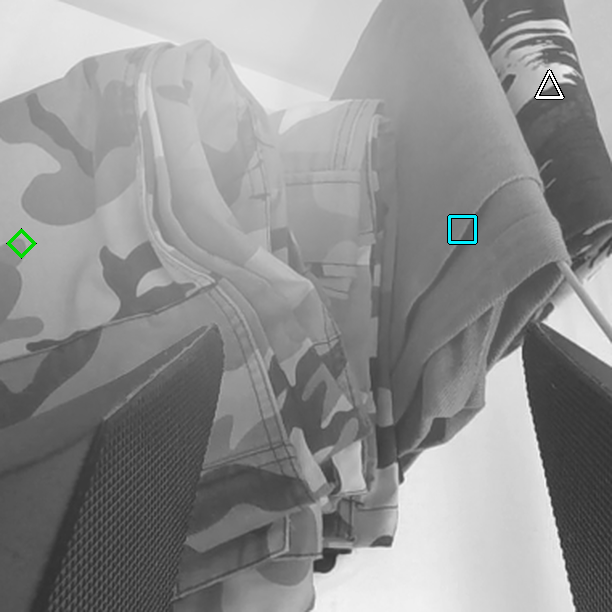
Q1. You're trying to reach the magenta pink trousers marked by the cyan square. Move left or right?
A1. right

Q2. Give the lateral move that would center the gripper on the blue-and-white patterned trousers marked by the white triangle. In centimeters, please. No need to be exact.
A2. right by 10

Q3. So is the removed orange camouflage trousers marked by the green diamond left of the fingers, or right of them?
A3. left

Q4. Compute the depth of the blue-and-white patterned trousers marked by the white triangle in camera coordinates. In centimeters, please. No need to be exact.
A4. 35

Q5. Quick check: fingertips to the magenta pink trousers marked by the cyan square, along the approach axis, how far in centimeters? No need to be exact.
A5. 13

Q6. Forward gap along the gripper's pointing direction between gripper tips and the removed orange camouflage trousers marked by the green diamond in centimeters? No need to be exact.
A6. 14

